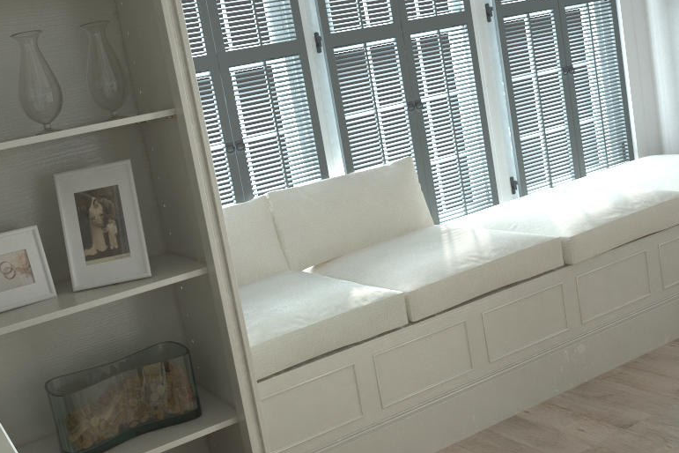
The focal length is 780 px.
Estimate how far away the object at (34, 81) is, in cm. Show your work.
Opposite edges: (27, 31), (47, 132)
True size ≈ 25.9 cm
Size in pixels = √((47 − 27)² + (132 − 31)²) = 103 px
Depth = focal length × true size ÷ size in pixels = 780 × 25.9 ÷ 103 = 196.1 cm
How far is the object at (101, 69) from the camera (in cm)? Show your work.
Opposite edges: (97, 21), (113, 118)
True size ≈ 25.6 cm
Size in pixels = √((113 − 97)² + (118 − 21)²) = 98 px
Depth = focal length × true size ÷ size in pixels = 780 × 25.6 ÷ 98 = 203.8 cm
